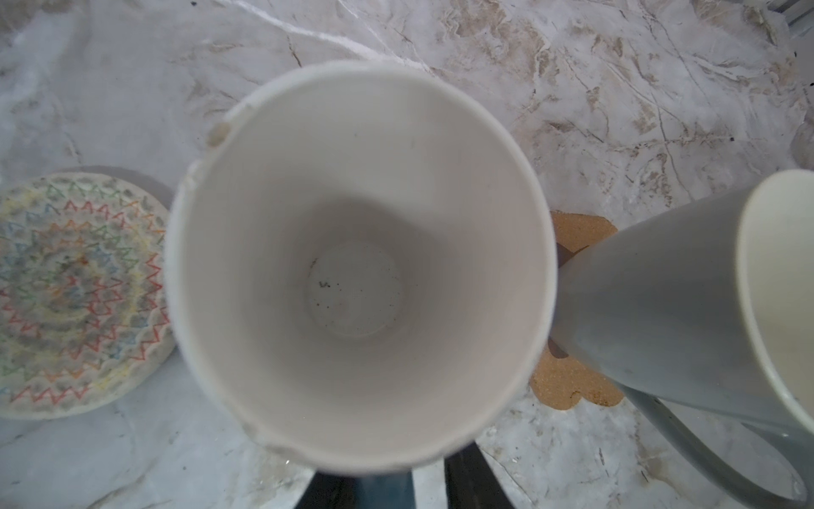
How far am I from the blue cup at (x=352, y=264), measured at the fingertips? Distance is 91mm.
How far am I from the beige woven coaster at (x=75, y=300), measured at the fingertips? Distance is 162mm.
